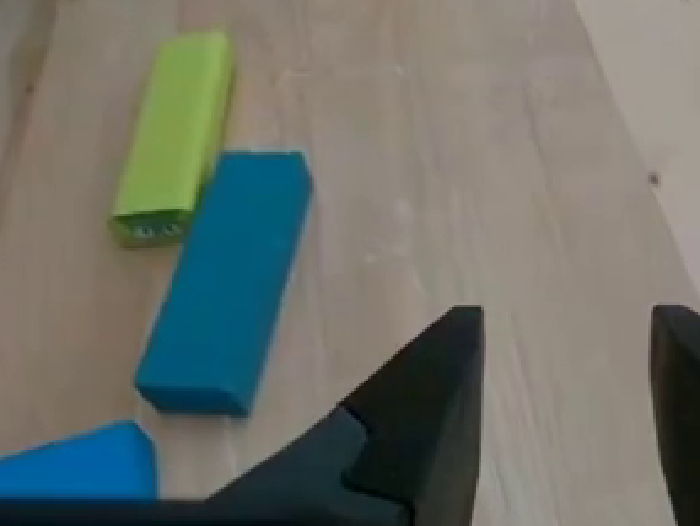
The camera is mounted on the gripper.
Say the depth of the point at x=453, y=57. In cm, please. 25.9
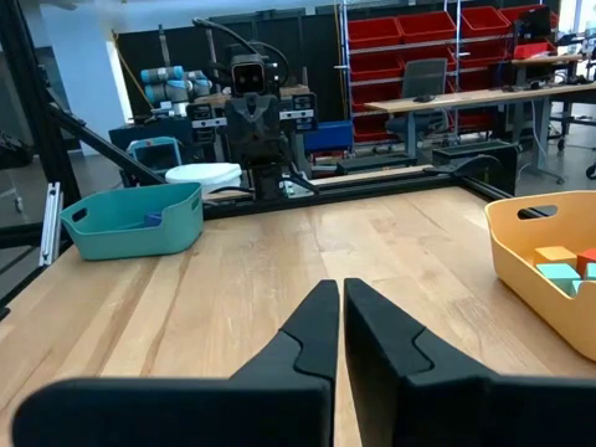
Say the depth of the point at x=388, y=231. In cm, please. 61.0
